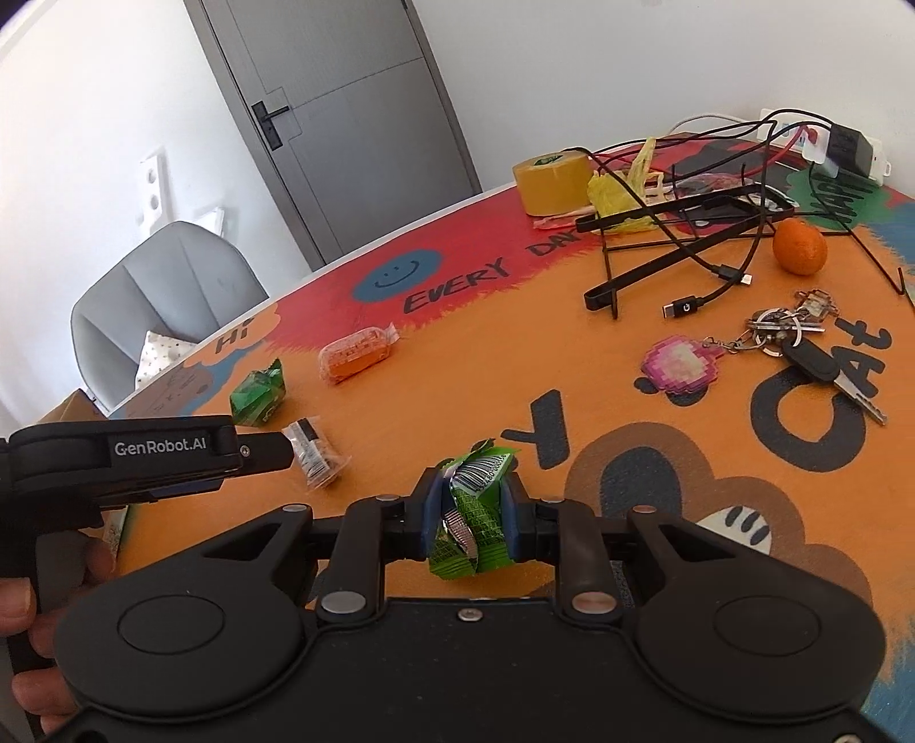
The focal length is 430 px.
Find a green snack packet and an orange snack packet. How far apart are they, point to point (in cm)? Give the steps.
Green snack packet: pixel (258, 395), depth ≈ 27.0 cm
Orange snack packet: pixel (350, 354), depth ≈ 29.4 cm
Offset across the image ≈ 6.8 cm
Depth offset = 29.4 - 27.0 = 2.4 cm
Distance = sqrt(offset across the image^2 + depth offset^2) = sqrt(6.8^2 + 2.4^2) = 7.2 cm
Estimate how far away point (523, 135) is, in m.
1.208
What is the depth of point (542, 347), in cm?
25.9
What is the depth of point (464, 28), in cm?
109.1
